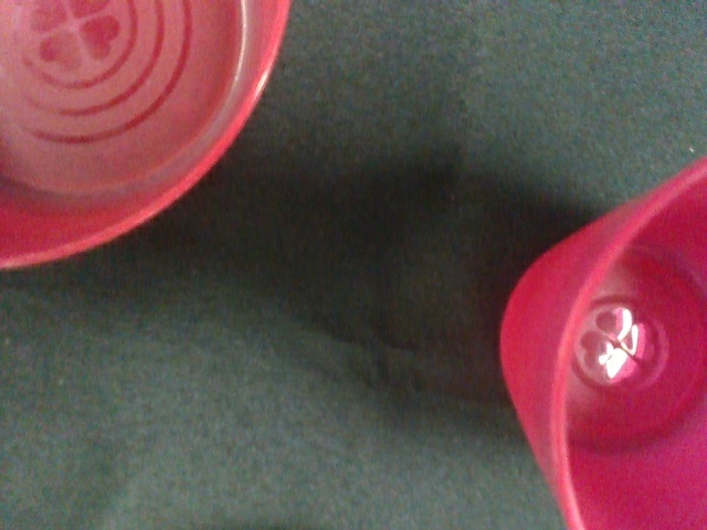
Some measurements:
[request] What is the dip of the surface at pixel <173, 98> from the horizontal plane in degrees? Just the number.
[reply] 0
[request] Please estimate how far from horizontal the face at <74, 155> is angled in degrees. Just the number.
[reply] 0
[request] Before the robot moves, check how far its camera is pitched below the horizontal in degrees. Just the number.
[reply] 88
